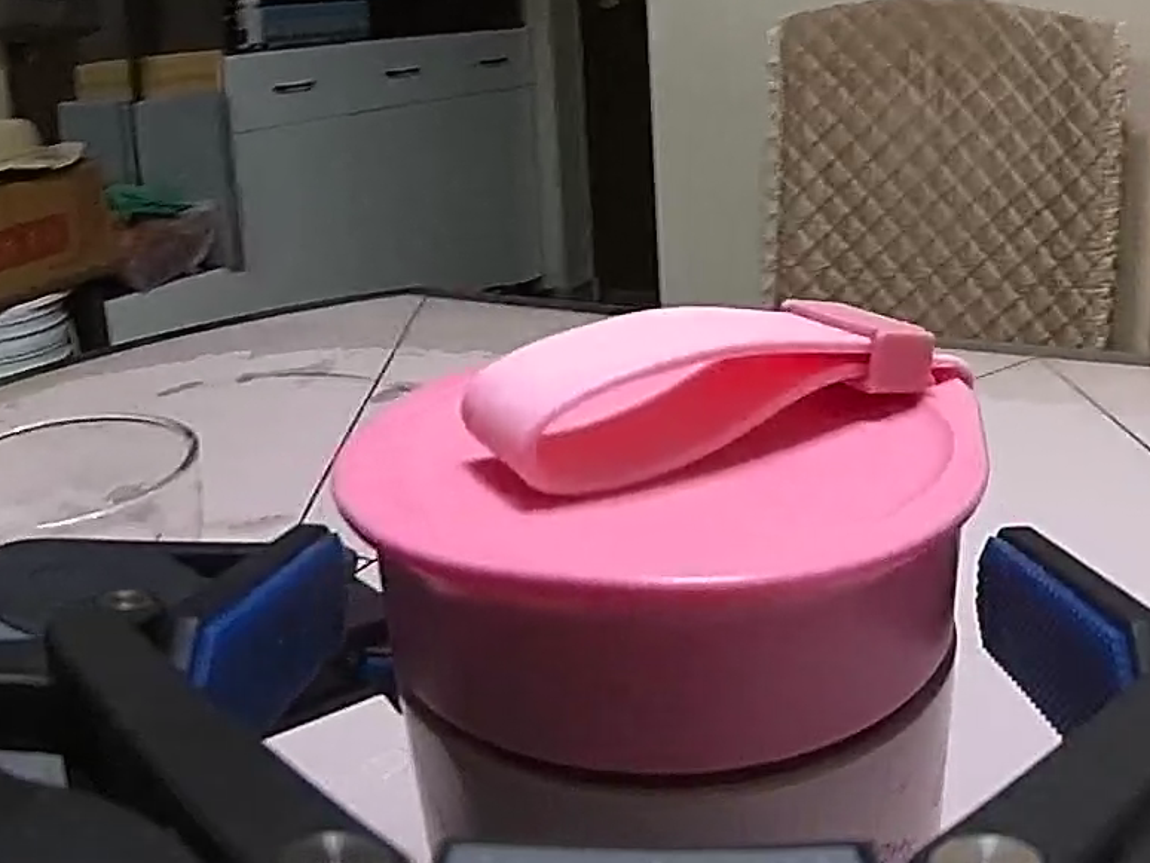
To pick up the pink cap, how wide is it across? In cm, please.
7.1 centimetres

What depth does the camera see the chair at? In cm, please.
120.6 centimetres

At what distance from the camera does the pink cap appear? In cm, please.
11.0 centimetres

